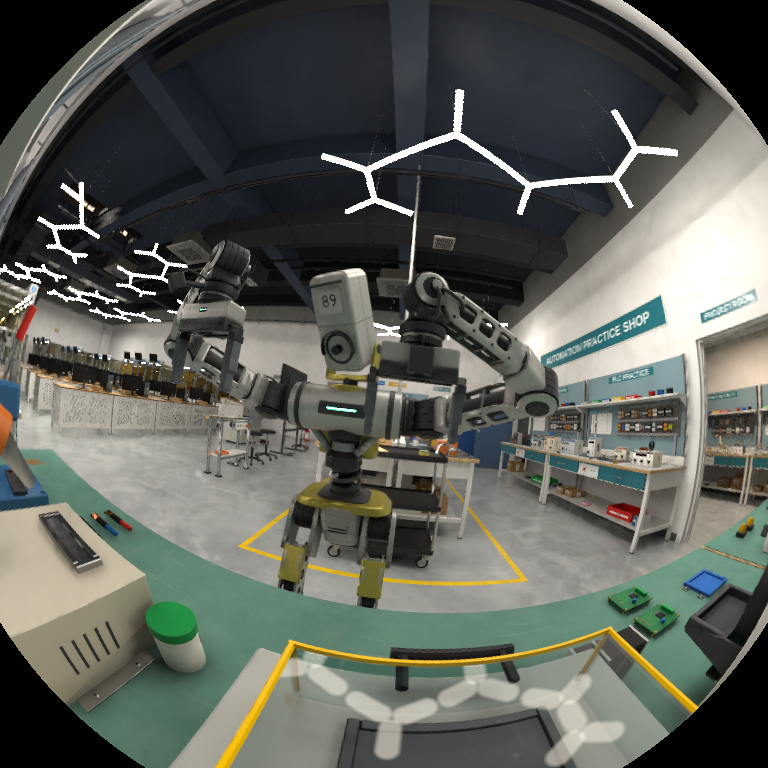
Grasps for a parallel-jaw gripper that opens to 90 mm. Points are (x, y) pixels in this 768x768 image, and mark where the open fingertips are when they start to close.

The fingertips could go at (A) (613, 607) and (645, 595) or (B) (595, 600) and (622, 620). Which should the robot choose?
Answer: A

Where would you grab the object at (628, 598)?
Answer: [[613, 591], [645, 610]]

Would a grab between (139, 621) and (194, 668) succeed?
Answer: No

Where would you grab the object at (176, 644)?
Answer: [[150, 657], [198, 618]]

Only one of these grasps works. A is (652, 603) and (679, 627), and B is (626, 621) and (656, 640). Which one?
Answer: A

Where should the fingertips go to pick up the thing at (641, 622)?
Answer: [[642, 610], [671, 629]]

